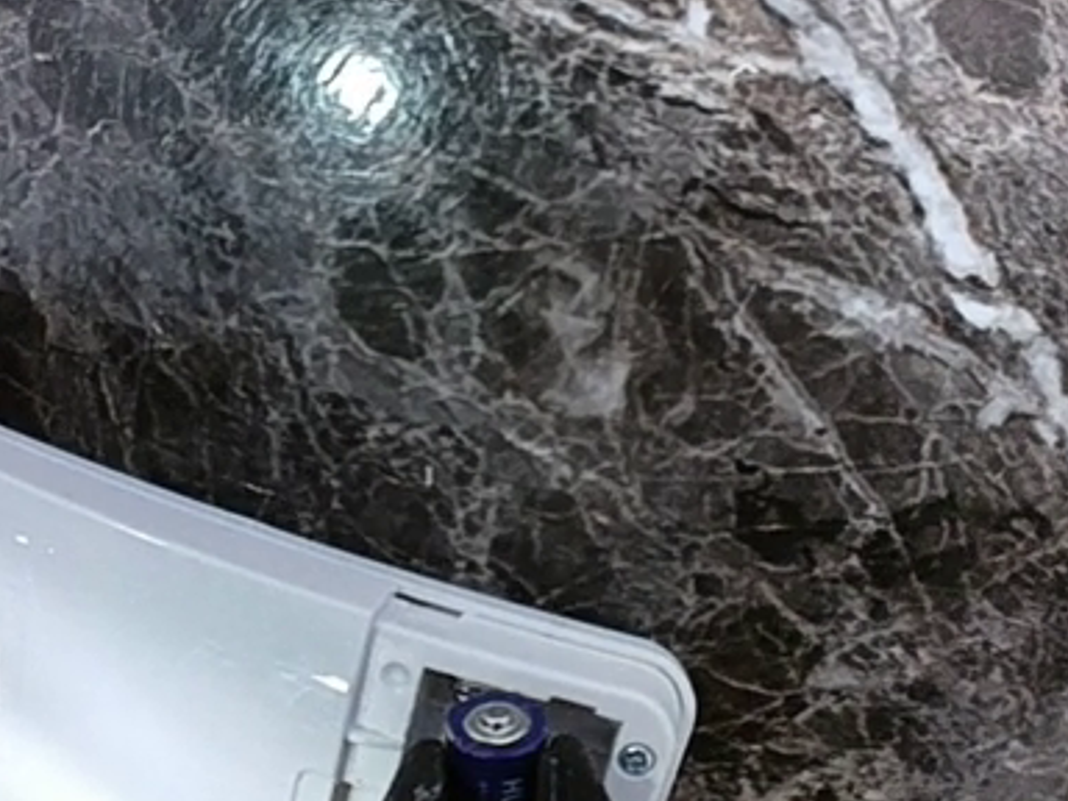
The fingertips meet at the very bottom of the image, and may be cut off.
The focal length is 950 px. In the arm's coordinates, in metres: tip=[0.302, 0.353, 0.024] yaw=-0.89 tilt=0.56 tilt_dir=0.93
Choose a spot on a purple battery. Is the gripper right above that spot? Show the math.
Purple battery: at (496, 743)
Going straight down, the gripper lands at: (497, 778)
Error right in the image ≈ 0.001 m
Error up in the image ≈ 0.008 m
Image right, in the arm's axes = (cos(yaw), sin(yaw)) = (cos(-0.89), sin(-0.89)) = (0.629, -0.777)
Image up, in the arm's axes = (-sin(yaw), cos(yaw)) = (0.777, 0.629)
Move = error right * image right + error up * image up = 0.001 * (0.629, -0.777) + 0.008 * (0.777, 0.629) = (0.007, 0.004) m
Target = tip + move = (0.302, 0.353) + (0.007, 0.004) = (0.309, 0.357) m
Distance to move = sqrt(0.007^2 + 0.004^2) = 0.008 m
Lined up (within 0.02 m)? 0.008 < 0.02, so yes
